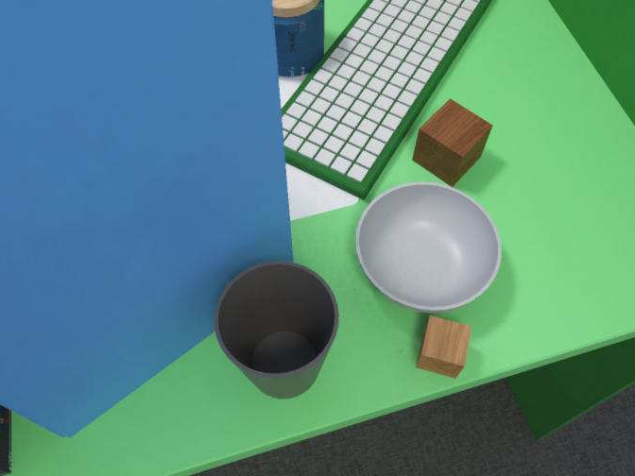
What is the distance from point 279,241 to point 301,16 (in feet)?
0.850

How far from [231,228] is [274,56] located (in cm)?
14.0

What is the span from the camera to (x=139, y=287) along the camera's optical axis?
16.16 inches

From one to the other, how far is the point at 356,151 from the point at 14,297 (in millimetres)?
376

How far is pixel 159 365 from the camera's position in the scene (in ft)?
1.705

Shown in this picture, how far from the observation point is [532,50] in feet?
2.355

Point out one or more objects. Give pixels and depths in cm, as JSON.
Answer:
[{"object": "cube", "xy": [451, 142], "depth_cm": 58.7}, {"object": "block", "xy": [443, 347], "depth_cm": 50.4}, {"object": "keyboard", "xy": [373, 88], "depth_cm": 66.6}, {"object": "cup", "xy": [277, 326], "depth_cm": 53.6}]

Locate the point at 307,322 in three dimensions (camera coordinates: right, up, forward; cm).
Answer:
(-0.8, -7.2, 51.6)

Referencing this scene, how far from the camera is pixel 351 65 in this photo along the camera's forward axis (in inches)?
26.89

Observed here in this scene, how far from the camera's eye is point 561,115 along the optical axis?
2.197ft

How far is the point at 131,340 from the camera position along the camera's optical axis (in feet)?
1.497

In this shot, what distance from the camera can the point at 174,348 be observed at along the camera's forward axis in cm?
51.6

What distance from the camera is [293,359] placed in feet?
1.746

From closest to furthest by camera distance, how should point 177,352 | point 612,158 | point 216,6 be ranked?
point 216,6 < point 177,352 < point 612,158

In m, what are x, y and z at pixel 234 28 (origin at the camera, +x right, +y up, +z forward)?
(-0.040, 0.103, 0.299)

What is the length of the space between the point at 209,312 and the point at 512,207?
0.319 m

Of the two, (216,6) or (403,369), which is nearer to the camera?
(216,6)

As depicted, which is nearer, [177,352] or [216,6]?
[216,6]
